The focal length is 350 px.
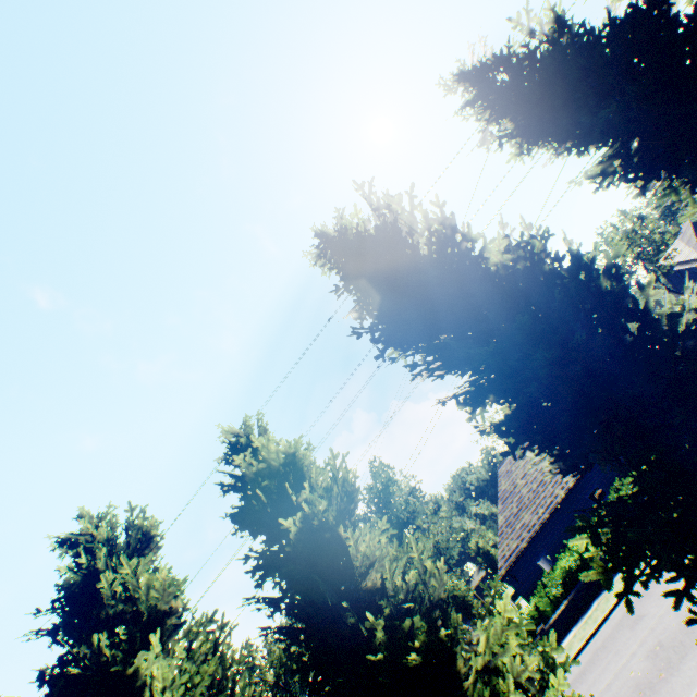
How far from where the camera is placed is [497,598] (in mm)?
5781

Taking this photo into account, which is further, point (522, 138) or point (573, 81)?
point (522, 138)

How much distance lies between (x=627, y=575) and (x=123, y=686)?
390 inches

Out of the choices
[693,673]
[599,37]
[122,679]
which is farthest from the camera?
[693,673]

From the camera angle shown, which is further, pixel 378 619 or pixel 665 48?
pixel 665 48

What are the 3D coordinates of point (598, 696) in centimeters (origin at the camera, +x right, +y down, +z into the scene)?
(771, 1073, 1075)

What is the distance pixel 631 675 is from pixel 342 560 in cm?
1039

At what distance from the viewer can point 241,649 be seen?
8.24m

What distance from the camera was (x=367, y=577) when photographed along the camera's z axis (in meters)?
6.48

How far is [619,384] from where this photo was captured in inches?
206

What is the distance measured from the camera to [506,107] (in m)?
8.44

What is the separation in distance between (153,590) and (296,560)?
4.85 metres

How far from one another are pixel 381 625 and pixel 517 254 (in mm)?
5926

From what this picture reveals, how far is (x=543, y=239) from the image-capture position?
6.36 m

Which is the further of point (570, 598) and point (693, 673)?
point (570, 598)

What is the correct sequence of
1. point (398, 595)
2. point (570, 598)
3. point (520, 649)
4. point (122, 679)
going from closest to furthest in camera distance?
point (398, 595) → point (520, 649) → point (122, 679) → point (570, 598)

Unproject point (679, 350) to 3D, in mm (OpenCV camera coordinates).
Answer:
(4916, 24, 5184)

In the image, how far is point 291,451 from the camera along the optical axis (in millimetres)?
7590

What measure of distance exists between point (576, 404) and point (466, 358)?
6.72 feet

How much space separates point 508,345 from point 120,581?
10146 millimetres

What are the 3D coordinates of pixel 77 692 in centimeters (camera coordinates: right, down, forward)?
(-543, 689, 699)

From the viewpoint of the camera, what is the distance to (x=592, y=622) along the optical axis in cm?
1505

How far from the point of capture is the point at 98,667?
7.49 m
